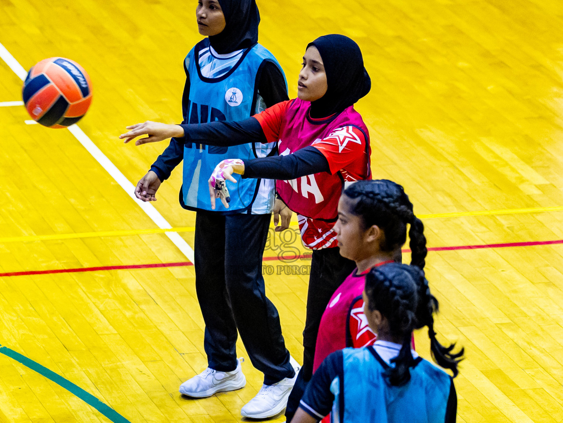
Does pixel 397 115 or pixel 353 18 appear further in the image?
pixel 353 18

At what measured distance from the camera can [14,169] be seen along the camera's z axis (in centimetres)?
1502

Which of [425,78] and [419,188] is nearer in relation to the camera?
[419,188]

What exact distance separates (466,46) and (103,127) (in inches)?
207

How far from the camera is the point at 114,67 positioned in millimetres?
18538

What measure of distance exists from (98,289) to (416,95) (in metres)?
6.73

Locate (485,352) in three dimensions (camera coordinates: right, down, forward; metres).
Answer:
(1.25, 0.87, 10.82)

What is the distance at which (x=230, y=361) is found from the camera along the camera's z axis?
10124mm

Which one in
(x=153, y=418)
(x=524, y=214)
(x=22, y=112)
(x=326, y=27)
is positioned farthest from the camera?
(x=326, y=27)

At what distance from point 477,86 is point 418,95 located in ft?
2.36

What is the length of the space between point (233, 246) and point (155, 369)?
1.40 m

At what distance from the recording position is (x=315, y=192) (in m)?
8.03

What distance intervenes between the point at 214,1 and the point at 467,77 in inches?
385

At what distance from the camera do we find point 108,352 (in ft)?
35.3

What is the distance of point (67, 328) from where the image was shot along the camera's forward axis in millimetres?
11165

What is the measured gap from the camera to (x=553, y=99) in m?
17.9

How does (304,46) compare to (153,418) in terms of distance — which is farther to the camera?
(304,46)

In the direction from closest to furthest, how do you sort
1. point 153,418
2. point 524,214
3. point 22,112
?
1. point 153,418
2. point 524,214
3. point 22,112

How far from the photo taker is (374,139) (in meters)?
16.5

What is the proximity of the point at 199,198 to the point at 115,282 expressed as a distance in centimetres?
270

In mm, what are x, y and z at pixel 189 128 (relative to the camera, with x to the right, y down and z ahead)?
(-437, -391, 8334)

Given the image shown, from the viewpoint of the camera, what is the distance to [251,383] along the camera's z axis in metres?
10.4

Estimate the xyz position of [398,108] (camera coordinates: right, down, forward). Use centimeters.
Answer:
(116, -102, 1755)
